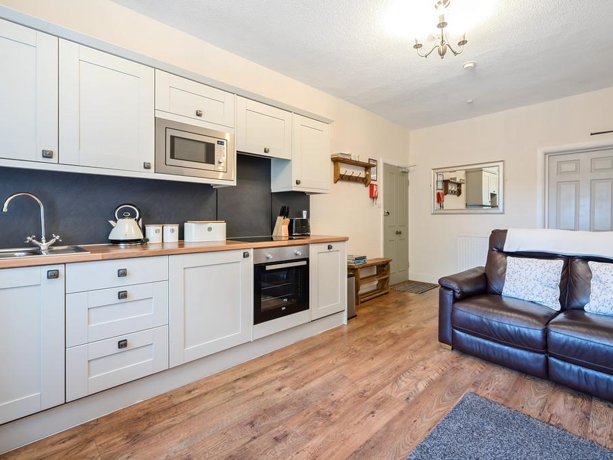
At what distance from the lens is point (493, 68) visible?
127 inches

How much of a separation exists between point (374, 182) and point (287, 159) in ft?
6.77

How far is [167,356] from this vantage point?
201 cm

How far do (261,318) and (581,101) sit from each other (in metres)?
4.73

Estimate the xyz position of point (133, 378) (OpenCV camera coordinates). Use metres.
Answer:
(-1.03, 0.89, 1.88)

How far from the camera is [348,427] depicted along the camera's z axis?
1.68 m

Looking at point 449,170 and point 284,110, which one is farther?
point 449,170

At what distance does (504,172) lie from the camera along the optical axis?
4.49 meters

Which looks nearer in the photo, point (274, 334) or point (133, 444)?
point (133, 444)

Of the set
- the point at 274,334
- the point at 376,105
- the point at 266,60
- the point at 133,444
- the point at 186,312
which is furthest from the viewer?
the point at 376,105

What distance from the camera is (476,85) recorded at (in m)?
3.65

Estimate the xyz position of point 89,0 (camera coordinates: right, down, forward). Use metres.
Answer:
(-1.53, -1.62, 2.22)

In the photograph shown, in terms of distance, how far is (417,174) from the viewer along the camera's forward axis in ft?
17.7

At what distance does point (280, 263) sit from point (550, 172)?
13.3ft

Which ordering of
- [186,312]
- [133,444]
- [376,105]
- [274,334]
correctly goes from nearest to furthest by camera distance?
[133,444]
[186,312]
[274,334]
[376,105]

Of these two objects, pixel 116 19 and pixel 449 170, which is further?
pixel 449 170

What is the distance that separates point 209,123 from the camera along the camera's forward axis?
8.04ft

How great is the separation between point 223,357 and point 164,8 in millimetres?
2671

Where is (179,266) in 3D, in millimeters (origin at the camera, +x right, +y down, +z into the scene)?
(-827, 237, 2042)

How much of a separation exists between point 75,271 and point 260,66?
8.61 ft

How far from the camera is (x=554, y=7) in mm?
2274

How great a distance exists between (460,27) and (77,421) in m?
3.84

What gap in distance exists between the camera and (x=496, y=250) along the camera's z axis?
115 inches
